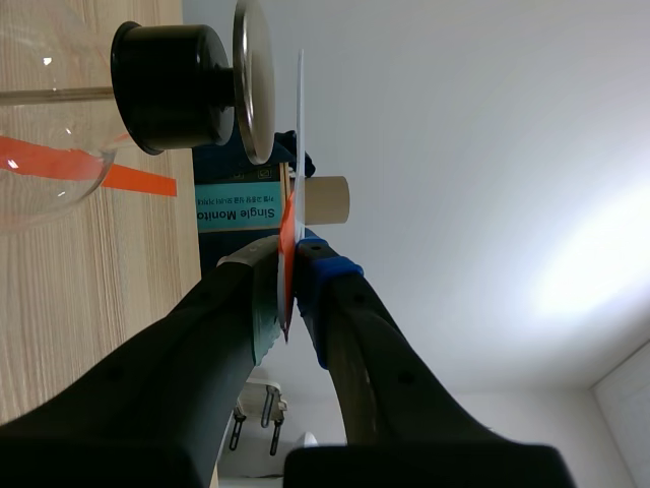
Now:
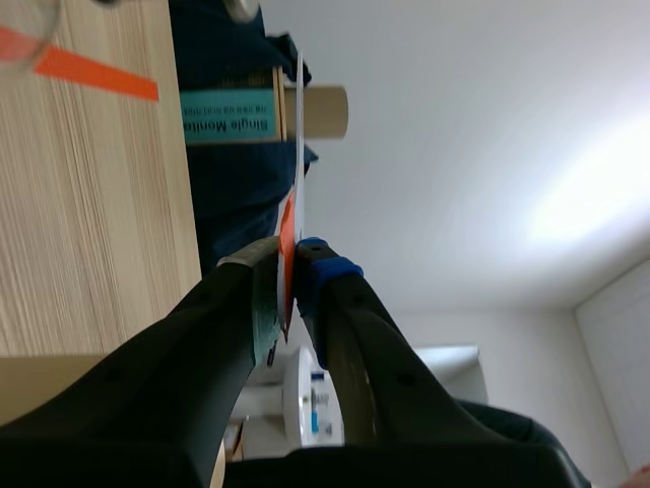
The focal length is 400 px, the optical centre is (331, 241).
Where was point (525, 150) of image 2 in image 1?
[522, 227]
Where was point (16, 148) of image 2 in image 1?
[54, 248]
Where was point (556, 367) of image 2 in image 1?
[580, 452]
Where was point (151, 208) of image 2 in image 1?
[164, 295]
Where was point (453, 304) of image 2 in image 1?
[464, 383]
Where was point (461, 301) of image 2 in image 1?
[472, 379]
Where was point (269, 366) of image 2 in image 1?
[272, 453]
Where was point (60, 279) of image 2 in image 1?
[78, 366]
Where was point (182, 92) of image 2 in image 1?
[197, 186]
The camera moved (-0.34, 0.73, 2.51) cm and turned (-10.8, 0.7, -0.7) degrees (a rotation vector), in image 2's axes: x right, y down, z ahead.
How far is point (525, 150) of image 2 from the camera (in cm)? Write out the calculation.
In image 1: (522, 227)
Lens distortion: small
Corrected for the turn = (522, 227) rotated by (10.8, -0.7, 0.7) degrees = (521, 153)
Disparity in x = 521 - 525 = -4 px, too small to triangulate
Depth by eye ≈ 131.8 cm
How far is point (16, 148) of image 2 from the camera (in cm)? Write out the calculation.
In image 1: (54, 248)
Lens distortion: small
Corrected for the turn = (54, 248) rotated by (10.8, -0.7, 0.7) degrees = (43, 168)
Disparity in x = 43 - 16 = 27 px
Pixels from centre = 43 - 331 = -288 px
Depth = (focal length * move right - pixels from centre * move ahead) / disparity = (400 * (-0.34) - (-288) * 2.51) / 27 = (-136 - (-722.88)) / 27 = 586.88 / 27 = 21.7 cm
